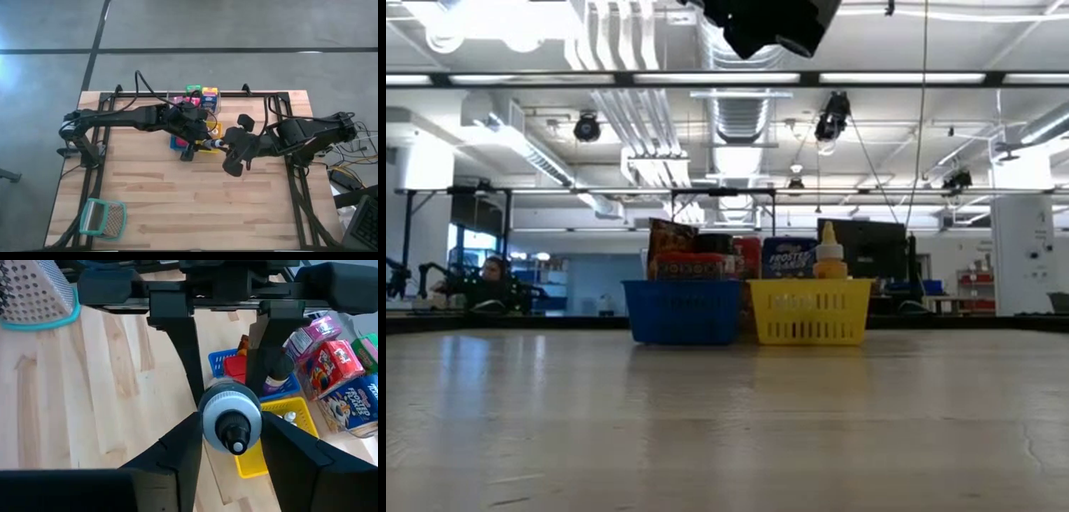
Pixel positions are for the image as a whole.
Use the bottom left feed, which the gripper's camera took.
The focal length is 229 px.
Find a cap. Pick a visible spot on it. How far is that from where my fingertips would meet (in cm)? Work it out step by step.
Where the fingertips would meet: at (236, 423), depth ≈ 10.9 cm
Cap: at (230, 417), depth ≈ 9.3 cm
Forward = object depth - fingertip depth = 9.3 - 10.9 = -1.6 cm
Right of the fingertips ≈ -0.4 cm
Down from the fingertips ≈ -0.5 cm
Straight-line distance = √(forward² + right² + down²) = √((-1.6)² + (-0.4)² + (-0.5)²) = 1.7 cm
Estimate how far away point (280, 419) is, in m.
0.094
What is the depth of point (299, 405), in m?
0.419
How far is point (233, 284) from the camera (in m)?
0.137
